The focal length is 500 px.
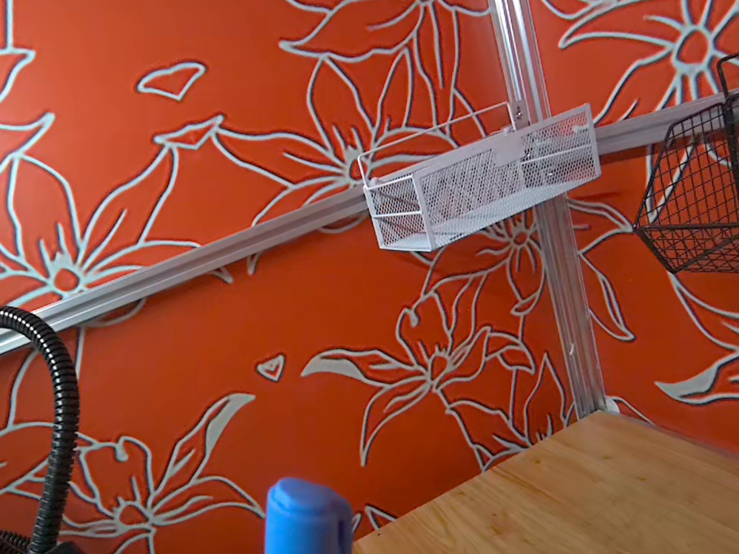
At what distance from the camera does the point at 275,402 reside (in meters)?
0.678

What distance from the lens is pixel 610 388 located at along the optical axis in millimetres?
853

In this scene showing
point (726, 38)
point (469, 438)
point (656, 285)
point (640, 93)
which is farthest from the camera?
point (469, 438)

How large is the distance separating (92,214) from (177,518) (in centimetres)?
39.2

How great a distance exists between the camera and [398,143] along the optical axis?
0.743 meters

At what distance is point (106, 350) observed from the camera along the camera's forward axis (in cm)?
58.4

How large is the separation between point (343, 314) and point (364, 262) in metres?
0.077

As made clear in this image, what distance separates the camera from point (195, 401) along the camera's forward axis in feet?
2.072

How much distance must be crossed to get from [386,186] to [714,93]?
0.351 meters

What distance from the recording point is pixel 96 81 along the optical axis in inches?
22.65

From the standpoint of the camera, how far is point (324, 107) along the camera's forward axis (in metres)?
0.695

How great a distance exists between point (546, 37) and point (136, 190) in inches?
23.45

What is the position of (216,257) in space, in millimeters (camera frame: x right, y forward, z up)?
(-200, 621, 22)

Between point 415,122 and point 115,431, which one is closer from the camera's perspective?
point 115,431

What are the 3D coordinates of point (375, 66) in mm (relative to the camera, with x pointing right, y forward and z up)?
(1, 724, 270)

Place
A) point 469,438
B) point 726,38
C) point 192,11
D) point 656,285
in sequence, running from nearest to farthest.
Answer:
point 726,38 → point 192,11 → point 656,285 → point 469,438

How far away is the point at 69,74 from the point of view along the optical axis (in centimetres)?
56.4

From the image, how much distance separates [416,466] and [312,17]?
62.3 cm

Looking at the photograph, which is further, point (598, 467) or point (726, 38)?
point (598, 467)

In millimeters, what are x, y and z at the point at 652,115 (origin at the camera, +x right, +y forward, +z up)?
(317, 644, 169)

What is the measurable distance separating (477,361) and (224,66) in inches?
21.52

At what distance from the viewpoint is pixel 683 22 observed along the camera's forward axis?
0.610 m

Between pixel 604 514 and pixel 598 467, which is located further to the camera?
pixel 598 467
